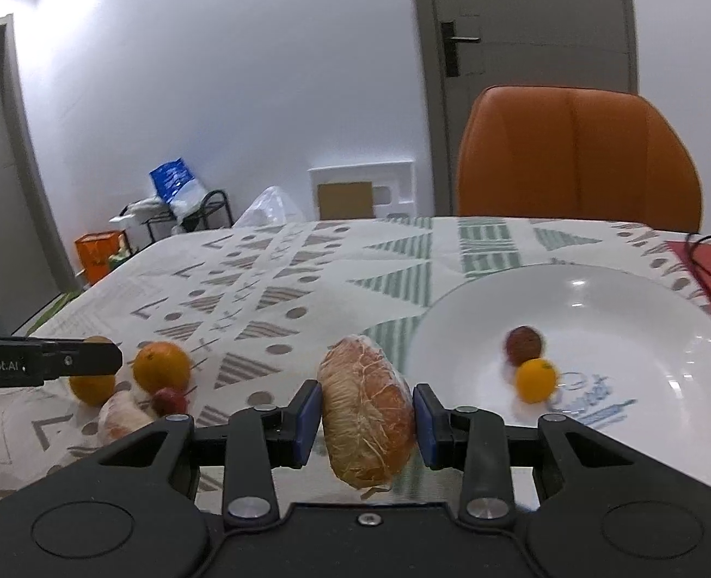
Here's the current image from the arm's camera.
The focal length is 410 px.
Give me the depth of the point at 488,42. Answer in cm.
~128.3 cm

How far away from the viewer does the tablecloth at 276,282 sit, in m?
~0.370 m

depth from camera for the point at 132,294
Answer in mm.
~421 mm

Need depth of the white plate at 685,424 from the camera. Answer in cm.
~15.6 cm

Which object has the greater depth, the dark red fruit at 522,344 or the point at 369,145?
The point at 369,145

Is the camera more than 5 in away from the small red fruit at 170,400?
Yes

